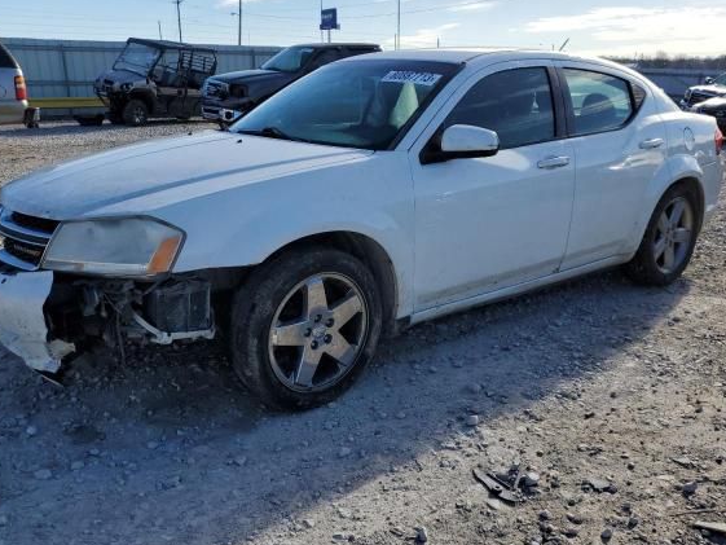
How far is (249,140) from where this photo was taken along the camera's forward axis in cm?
383

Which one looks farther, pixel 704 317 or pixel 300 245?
pixel 704 317

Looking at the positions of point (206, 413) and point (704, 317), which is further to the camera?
point (704, 317)

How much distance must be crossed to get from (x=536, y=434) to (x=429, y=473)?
0.61m

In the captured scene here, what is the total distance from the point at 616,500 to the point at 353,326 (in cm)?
140

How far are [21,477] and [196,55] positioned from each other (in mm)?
16399

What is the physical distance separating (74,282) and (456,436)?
1.79m

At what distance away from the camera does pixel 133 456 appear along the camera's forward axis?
2.95 meters

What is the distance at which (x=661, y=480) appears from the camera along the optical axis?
9.31 feet

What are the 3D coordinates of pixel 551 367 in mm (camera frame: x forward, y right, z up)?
(3863, 1049, -524)

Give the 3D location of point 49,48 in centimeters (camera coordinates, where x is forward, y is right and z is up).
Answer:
(2260, -1035, 740)

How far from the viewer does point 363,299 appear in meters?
3.36

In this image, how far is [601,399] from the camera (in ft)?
11.5

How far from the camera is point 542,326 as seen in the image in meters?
4.42

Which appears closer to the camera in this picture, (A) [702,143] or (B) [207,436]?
(B) [207,436]

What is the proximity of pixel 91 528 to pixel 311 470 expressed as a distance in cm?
86

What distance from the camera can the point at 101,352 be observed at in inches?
128

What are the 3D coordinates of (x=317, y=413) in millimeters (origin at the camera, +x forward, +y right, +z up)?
(3310, -217, -674)

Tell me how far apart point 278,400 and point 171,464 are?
1.81 ft

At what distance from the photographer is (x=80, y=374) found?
3540 mm

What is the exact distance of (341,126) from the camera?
12.5ft

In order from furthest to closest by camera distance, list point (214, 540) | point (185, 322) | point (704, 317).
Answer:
point (704, 317), point (185, 322), point (214, 540)

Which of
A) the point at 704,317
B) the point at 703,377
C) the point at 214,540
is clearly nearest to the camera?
the point at 214,540
